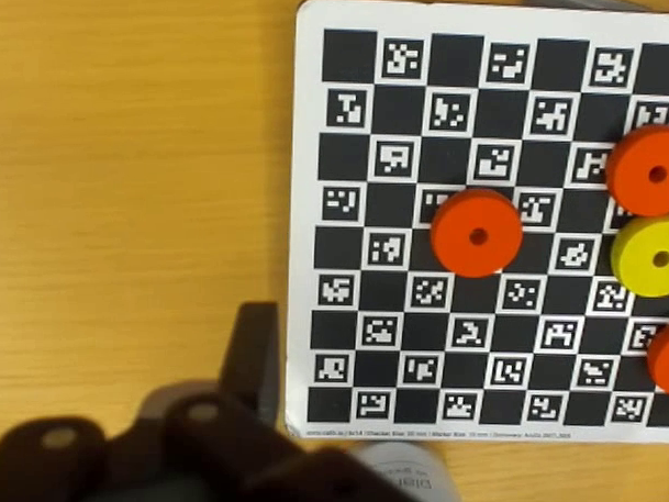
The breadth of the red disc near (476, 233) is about 0.04 meters.
